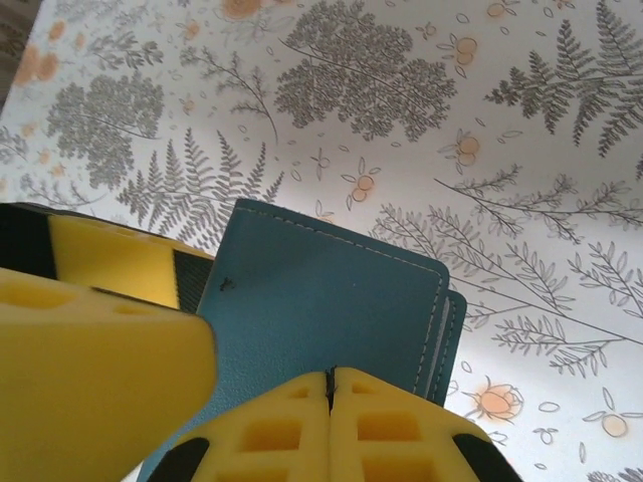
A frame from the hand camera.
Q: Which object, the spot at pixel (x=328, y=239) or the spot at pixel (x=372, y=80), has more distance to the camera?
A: spot at pixel (x=372, y=80)
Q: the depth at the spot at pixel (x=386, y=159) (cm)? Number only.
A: 23.4
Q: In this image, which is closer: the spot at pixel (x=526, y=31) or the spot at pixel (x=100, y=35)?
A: spot at pixel (x=526, y=31)
